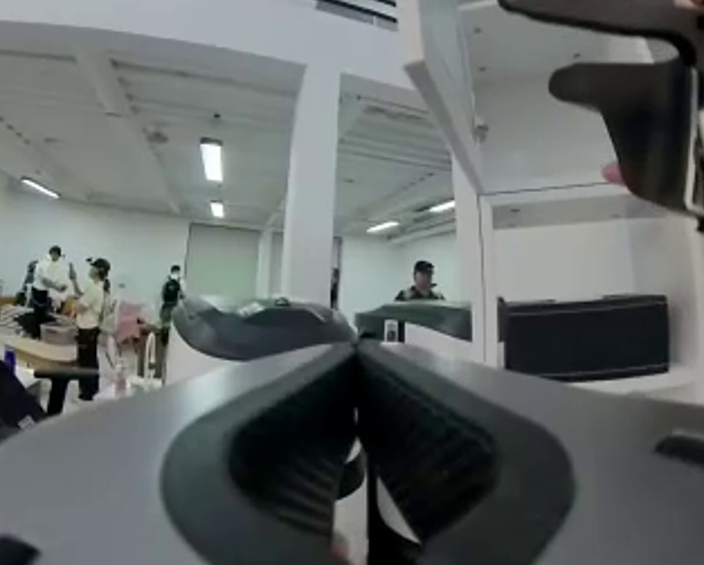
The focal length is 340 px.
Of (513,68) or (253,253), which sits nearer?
(513,68)

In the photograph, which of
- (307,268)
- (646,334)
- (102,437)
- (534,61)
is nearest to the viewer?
(102,437)

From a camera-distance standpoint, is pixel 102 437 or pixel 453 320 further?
pixel 453 320

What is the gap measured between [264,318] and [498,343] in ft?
1.877

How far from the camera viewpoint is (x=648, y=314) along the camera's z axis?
1.146 feet

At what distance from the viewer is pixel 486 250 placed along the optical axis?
16.58 inches

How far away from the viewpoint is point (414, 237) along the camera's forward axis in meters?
5.061

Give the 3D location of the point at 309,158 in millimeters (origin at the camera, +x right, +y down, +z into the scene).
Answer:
(-221, -621, 1637)

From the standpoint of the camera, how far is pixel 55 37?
119.8 centimetres

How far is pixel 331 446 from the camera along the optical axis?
10.9 cm

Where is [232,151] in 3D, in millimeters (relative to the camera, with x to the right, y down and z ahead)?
(-1262, -1312, 3240)

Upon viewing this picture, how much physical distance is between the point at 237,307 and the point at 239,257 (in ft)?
15.141

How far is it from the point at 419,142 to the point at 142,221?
4.356m

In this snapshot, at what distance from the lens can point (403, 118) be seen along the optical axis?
2.664 meters

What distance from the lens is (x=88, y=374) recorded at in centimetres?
112.3

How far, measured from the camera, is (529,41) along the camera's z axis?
1.567ft

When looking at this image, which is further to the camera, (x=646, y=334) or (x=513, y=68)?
(x=513, y=68)

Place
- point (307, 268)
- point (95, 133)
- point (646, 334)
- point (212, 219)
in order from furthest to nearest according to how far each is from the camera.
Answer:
point (212, 219) → point (95, 133) → point (307, 268) → point (646, 334)

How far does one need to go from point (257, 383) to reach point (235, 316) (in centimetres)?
78.3

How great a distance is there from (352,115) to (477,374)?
2.619 m

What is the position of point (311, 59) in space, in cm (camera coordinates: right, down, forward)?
(-23.7, -124.2, 162.8)

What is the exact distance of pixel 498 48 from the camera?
508 millimetres

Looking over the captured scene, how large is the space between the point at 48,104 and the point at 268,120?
6.856 feet
